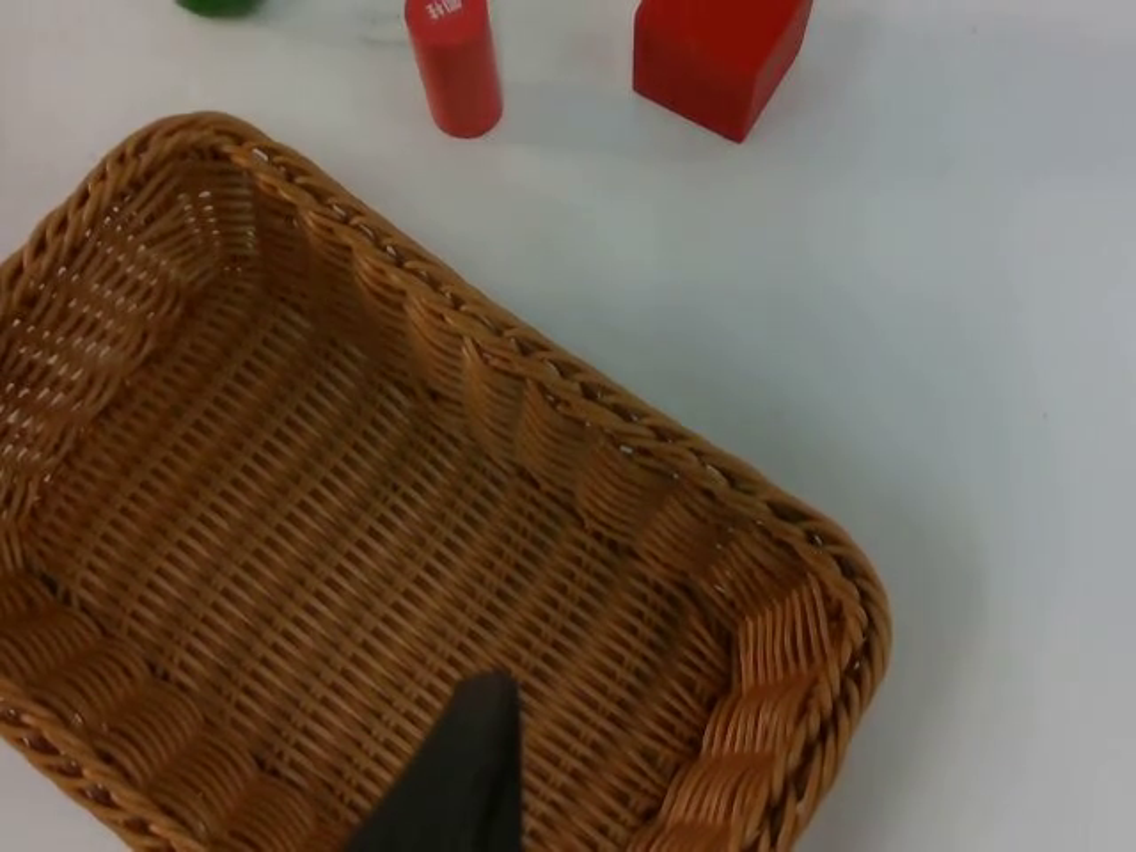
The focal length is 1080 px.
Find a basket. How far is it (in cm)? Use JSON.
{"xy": [410, 531], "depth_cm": 37.4}
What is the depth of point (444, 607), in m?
0.366
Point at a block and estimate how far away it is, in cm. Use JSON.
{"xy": [717, 55], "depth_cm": 38.2}
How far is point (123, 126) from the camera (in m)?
0.437
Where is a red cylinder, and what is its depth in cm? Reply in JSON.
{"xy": [455, 64], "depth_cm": 38.4}
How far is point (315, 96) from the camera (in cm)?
43.7
